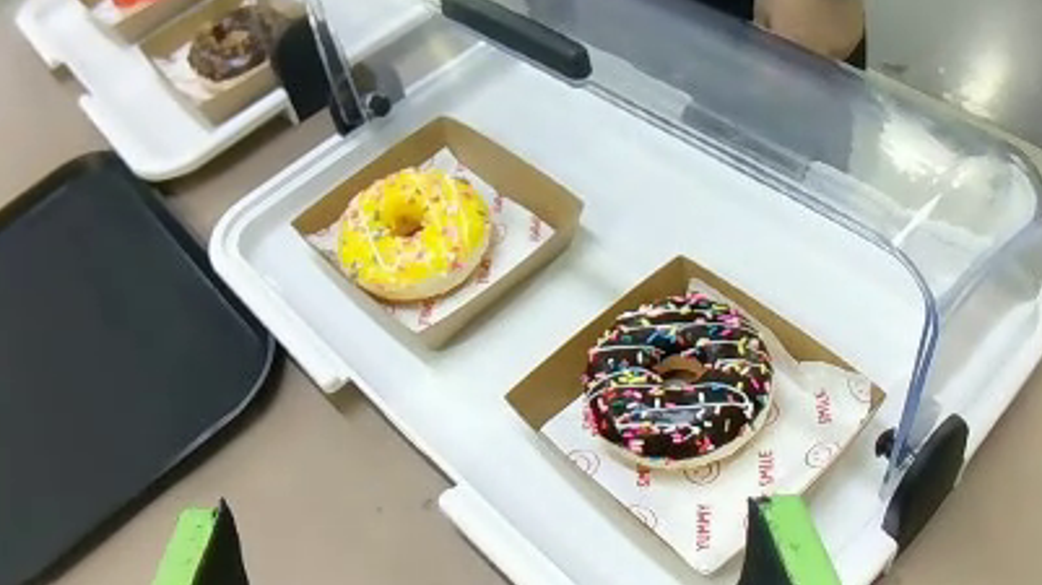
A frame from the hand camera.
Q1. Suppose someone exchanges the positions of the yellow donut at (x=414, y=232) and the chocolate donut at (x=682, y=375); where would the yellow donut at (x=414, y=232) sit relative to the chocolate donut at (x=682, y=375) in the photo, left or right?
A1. Right

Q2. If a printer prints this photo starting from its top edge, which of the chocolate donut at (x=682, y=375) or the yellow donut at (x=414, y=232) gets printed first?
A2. The yellow donut

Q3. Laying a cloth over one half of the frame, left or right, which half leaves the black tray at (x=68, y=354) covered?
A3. Left

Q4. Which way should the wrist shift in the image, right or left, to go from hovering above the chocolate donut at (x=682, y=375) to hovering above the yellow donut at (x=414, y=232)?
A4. Left

